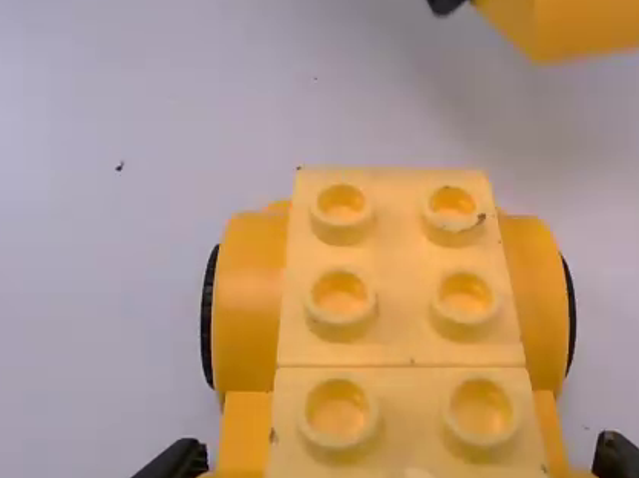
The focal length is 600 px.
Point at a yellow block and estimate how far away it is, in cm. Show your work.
Position in the image: (396, 262)
Opposite edges: (285, 268), (505, 266)
Apparent size = √((505 - 285)² + (268 - 266)²) = 220 px
Physical size ≈ 3.0 cm
Distance from the camera = focal length · physical size / apparent size = 600 · 3.0 / 220 = 8.2 cm
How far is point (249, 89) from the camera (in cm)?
17.3
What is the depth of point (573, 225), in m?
0.146
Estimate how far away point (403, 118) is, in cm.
16.9
